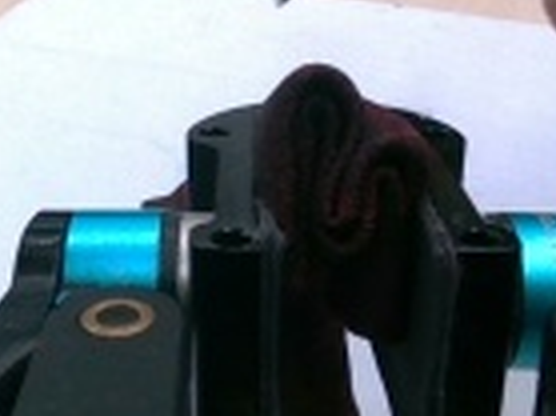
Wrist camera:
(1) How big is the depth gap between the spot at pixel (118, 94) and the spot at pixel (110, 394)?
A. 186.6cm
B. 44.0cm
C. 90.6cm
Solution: B. 44.0cm
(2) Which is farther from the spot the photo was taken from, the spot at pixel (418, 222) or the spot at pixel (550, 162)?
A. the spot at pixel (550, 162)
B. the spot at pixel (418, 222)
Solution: A. the spot at pixel (550, 162)
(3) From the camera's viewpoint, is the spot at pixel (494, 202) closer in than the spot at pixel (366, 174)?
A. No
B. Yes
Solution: A. No
